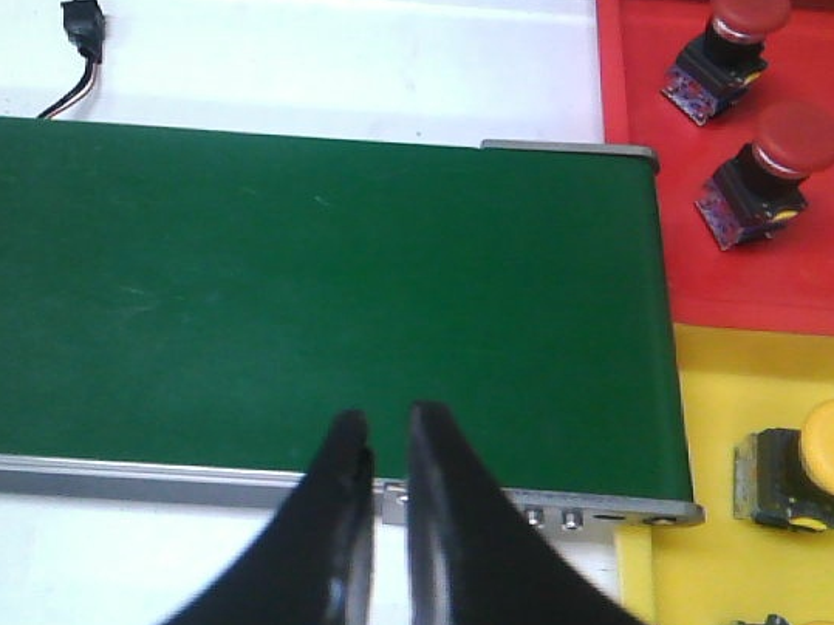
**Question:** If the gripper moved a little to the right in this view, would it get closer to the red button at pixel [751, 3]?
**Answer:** yes

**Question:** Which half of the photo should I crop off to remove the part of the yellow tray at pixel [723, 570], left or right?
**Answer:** right

